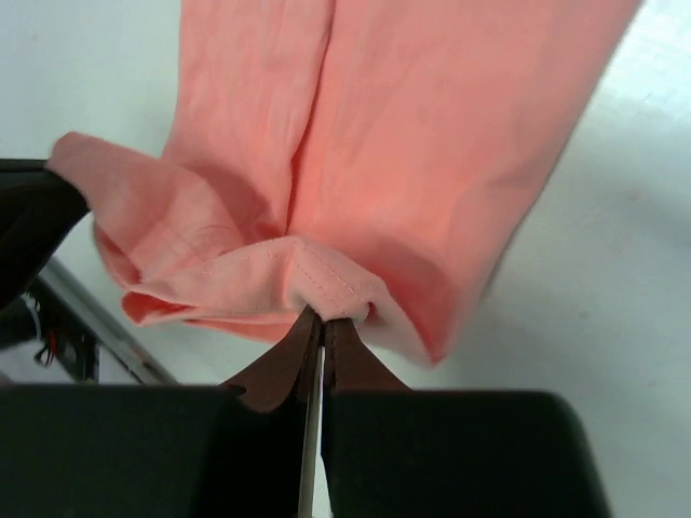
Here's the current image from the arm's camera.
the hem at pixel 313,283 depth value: 0.137 m
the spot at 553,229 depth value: 0.177 m
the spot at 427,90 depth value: 0.190 m
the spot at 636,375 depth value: 0.173 m
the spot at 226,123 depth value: 0.261 m
